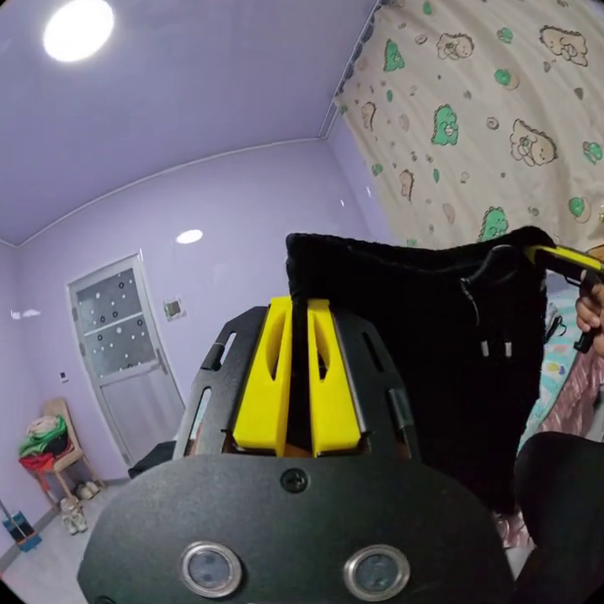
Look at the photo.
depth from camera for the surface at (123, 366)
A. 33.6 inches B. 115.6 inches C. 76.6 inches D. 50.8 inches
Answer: C
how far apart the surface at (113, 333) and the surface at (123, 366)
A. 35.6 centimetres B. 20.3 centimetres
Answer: A
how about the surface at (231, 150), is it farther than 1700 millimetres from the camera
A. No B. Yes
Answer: B
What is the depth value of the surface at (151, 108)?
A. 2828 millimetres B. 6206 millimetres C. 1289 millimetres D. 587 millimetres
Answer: C
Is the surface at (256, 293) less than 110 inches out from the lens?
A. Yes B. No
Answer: A
